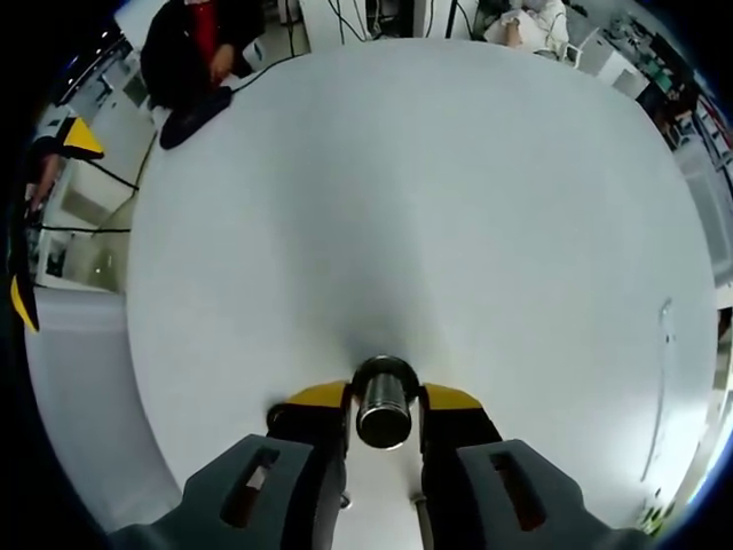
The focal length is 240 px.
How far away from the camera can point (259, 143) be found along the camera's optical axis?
166 millimetres

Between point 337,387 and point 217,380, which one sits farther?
point 217,380

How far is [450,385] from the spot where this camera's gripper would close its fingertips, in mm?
39

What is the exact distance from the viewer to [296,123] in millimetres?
168

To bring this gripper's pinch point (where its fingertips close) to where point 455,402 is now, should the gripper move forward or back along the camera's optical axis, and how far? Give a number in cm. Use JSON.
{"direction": "back", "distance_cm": 4.2}

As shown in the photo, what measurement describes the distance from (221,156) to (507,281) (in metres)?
0.251

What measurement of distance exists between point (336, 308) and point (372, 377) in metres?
0.044

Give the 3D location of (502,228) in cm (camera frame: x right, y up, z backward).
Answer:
(8.3, 3.4, -14.2)

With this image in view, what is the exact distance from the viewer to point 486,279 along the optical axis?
136 millimetres

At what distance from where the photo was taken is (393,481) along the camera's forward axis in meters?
0.114

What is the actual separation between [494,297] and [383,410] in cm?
9.6

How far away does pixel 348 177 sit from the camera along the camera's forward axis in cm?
15.4

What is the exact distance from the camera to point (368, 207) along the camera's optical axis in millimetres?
148

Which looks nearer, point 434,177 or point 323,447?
point 323,447

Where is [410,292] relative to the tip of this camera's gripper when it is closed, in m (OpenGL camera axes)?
(0.016, 0.054, -0.012)

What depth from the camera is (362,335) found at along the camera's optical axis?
5.27 inches

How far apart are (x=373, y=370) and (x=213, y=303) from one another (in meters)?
0.118

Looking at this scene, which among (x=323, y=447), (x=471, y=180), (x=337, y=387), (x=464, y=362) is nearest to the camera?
(x=323, y=447)

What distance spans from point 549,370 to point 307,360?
155mm

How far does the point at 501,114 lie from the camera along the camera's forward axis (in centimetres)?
16.3

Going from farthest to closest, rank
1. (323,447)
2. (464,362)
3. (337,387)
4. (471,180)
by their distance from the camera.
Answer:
1. (471,180)
2. (464,362)
3. (337,387)
4. (323,447)

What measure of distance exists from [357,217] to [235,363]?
125 mm

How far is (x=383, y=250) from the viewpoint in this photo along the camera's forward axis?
0.143 meters

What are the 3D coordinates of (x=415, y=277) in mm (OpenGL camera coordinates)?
(23, 1, -139)

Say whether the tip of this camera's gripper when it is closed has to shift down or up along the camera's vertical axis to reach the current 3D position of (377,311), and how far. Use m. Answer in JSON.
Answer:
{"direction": "up", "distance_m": 0.044}

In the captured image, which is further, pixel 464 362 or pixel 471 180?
pixel 471 180

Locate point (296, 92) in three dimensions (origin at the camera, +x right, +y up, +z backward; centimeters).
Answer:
(-7.8, 18.6, -17.8)
